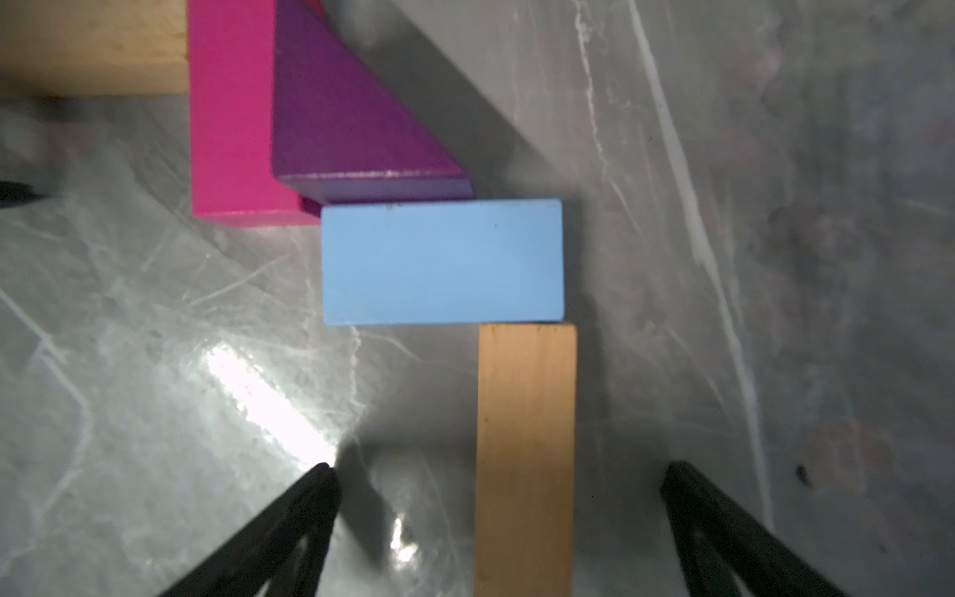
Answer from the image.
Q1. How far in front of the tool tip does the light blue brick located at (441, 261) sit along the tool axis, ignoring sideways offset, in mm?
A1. 12 millimetres more.

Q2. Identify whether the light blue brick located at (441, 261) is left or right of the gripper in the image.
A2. It's left for the light blue brick located at (441, 261).

